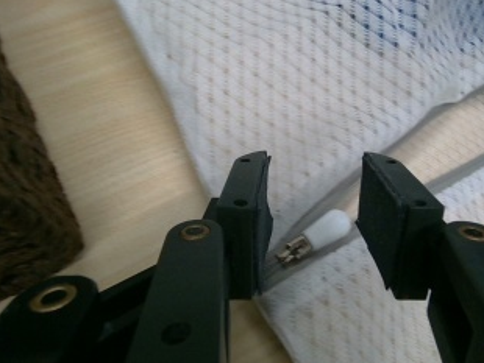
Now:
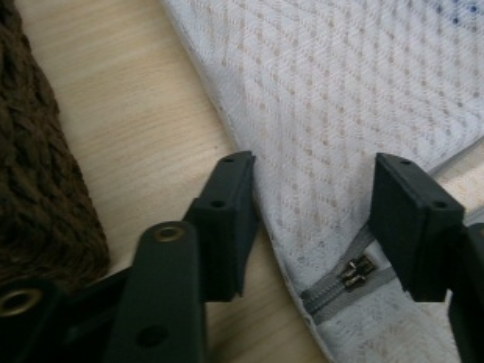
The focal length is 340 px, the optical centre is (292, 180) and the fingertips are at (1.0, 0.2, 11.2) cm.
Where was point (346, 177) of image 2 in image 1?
[291, 175]
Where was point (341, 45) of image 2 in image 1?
[281, 62]
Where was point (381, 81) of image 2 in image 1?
[319, 91]
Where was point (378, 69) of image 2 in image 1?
[316, 80]
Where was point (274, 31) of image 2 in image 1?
[223, 55]
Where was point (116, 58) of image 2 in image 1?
[86, 74]
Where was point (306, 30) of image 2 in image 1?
[250, 51]
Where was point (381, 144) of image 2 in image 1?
[320, 143]
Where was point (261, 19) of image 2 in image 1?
[212, 46]
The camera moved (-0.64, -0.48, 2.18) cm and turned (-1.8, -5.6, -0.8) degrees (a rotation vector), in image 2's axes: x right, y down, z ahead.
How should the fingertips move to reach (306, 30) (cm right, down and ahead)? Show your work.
Same point in image 1: (250, 51)
Lens distortion: small, but the shift is too small to rely on once the turn is undone
Estimated depth ~ 12.4 cm
Right of the camera = (x - centre x) * depth / focal length = (306 - 292) * 12.4 / 340 = 0.5 cm
Down from the camera = (y - centre y) * depth / focal length = (30 - 180) * 12.4 / 340 = -5.5 cm
Offset = (right, down, depth) - fingertips = (0.5, -5.5, 12.4) - (1.0, 0.2, 11.2) = (-0.5, -5.7, 1.2) cm
If I closed now, would that point be between the fingertips? no
